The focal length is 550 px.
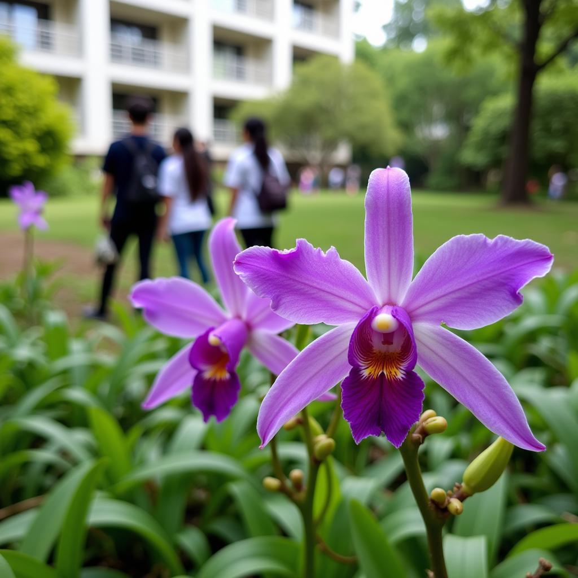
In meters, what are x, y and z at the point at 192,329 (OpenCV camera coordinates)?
(-0.19, 0.08, 1.08)

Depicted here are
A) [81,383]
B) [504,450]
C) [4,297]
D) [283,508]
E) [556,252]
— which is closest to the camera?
[504,450]

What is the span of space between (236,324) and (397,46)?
2278 inches

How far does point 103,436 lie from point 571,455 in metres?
1.52

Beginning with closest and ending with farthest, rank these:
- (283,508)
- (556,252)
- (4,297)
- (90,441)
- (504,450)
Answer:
(504,450) < (283,508) < (90,441) < (4,297) < (556,252)

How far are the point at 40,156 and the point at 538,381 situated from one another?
60.0 feet

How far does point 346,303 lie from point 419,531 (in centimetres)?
95

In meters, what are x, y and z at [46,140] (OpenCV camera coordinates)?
(-7.97, -4.86, 18.00)

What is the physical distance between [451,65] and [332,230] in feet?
31.0

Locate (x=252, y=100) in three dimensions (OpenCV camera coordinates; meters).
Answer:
(-1.86, -9.62, 27.97)

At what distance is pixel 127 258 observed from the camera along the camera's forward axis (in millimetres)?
8234

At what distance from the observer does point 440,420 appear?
0.80m

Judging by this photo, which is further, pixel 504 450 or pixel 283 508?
pixel 283 508

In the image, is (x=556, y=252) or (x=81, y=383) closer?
(x=81, y=383)

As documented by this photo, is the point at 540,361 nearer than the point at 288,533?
No

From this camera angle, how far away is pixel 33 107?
695 inches

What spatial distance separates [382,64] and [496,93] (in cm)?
914

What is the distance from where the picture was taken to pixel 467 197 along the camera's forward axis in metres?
24.3

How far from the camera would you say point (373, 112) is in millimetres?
27391

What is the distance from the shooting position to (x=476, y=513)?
1498 mm

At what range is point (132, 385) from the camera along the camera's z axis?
2.85 metres

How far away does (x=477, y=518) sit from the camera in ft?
4.88

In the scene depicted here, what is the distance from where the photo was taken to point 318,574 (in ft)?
4.77
